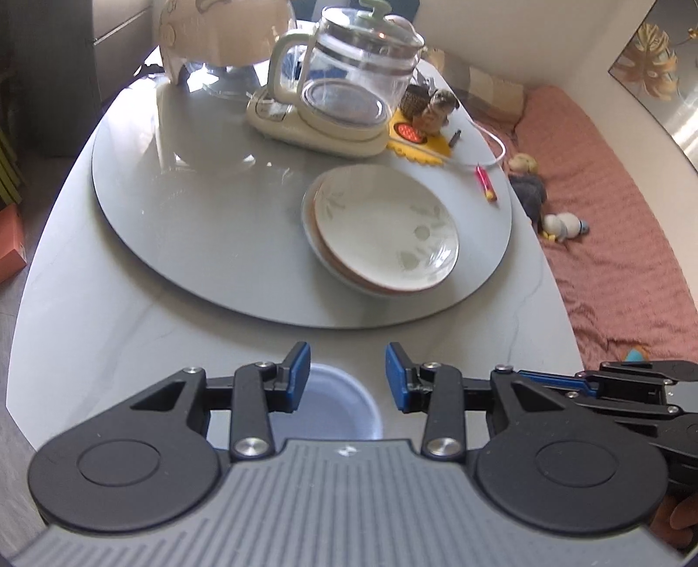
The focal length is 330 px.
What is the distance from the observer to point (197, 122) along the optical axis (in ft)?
1.485

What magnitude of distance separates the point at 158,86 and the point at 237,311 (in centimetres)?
49.5

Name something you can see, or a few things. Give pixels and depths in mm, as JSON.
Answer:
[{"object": "bear-shaped appliance", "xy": [218, 34], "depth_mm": 381}, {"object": "red lighter", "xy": [487, 183], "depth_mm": 582}, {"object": "pale blue bowl", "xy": [336, 404], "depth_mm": 320}, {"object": "dog figurine", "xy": [430, 118], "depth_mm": 567}, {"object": "grey turntable", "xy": [196, 218], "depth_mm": 367}, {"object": "pink bed", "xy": [610, 218], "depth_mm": 1156}]

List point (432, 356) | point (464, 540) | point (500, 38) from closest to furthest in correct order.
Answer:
point (464, 540) → point (432, 356) → point (500, 38)

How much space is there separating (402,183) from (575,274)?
3.991 feet

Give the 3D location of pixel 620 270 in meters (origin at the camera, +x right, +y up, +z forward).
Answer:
(1.205, 0.026, 1.082)

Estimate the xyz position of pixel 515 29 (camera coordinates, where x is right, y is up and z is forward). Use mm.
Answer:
(963, 1420, 1290)

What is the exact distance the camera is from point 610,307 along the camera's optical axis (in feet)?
3.559

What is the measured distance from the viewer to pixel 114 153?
0.380m

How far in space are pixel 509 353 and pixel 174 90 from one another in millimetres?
733

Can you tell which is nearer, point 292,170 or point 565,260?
point 292,170

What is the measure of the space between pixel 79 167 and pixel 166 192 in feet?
0.667

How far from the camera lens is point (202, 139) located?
436 millimetres

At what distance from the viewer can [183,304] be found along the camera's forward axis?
33.4 centimetres

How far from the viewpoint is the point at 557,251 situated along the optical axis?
1.227 metres

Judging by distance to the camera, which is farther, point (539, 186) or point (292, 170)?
point (539, 186)

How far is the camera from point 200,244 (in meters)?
0.353

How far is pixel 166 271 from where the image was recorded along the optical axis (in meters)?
0.328
